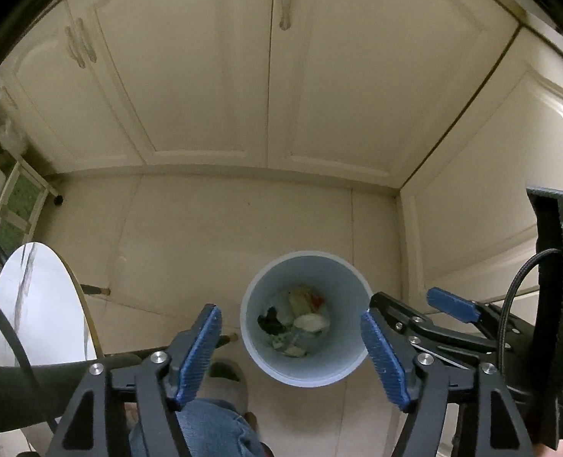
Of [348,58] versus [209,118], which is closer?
[348,58]

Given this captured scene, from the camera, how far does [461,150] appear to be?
43.8 centimetres

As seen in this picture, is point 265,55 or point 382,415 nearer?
point 265,55

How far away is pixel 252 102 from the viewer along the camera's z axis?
0.440 m

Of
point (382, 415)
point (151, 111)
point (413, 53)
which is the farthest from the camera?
point (382, 415)

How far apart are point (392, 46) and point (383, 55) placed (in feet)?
0.076

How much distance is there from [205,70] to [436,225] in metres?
0.643

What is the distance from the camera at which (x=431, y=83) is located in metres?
0.317

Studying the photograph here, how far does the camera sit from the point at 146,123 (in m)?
0.496

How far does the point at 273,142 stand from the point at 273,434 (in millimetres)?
826

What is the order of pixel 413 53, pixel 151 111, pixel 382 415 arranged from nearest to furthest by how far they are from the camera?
pixel 413 53
pixel 151 111
pixel 382 415

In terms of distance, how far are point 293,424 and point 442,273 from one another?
0.609 meters

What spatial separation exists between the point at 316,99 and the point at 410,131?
0.213m

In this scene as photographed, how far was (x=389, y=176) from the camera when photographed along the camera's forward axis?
1.962ft

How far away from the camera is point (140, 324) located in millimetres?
610

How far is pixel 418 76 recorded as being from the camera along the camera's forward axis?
313mm

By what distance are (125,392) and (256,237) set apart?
0.654 m

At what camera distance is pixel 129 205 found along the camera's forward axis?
73.3 cm

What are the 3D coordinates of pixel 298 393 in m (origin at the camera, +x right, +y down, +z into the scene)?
(0.048, 0.487, 0.601)

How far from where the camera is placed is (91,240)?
685mm

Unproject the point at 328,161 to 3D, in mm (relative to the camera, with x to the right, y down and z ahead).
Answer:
(116, -167, 588)

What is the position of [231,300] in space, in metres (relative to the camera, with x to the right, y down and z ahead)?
(-0.141, 0.198, 0.650)

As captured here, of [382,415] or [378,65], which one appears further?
[382,415]
